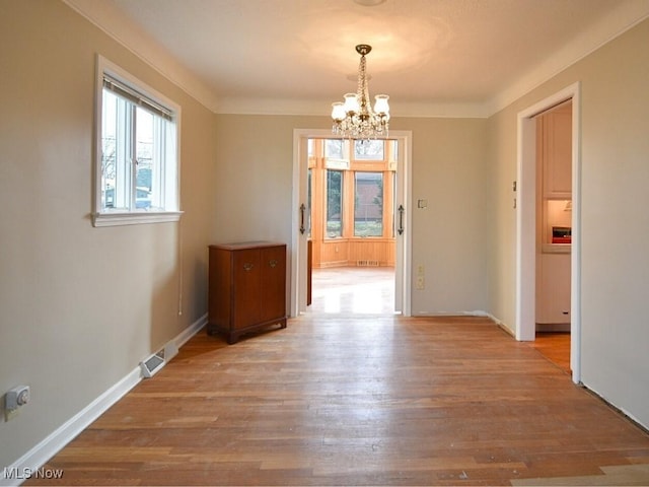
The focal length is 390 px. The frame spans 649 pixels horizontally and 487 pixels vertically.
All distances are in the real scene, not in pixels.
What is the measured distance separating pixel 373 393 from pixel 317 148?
716cm

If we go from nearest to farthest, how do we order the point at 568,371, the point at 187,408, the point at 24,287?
1. the point at 24,287
2. the point at 187,408
3. the point at 568,371

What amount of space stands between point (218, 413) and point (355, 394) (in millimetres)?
871

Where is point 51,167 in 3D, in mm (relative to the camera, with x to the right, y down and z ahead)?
(-1321, -365, 1905)

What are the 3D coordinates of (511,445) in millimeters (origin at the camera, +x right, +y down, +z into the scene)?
(951, 1028, 2004)

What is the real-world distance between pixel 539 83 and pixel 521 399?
254 centimetres

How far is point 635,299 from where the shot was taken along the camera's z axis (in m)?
2.26

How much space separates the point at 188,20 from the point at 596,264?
313 centimetres

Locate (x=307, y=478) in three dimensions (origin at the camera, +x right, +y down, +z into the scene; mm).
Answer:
(-75, 1046, 1757)

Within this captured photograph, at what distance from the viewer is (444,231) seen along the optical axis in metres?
4.57

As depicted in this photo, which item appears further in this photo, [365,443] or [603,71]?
[603,71]

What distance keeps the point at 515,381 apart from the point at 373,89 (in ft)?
9.52

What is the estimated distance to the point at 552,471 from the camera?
1807 mm

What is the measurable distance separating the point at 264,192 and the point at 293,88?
1.17m

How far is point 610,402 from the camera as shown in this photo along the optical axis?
2.44 meters

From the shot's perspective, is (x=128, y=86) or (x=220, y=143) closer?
(x=128, y=86)

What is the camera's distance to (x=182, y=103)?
3504 mm

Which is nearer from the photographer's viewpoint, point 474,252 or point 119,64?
point 119,64

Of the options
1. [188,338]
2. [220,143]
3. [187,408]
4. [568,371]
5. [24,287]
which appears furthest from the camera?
[220,143]

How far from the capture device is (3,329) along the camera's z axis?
1.65 metres

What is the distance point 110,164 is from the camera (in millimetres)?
2547

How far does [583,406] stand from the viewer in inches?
96.2

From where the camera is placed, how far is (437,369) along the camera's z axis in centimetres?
301
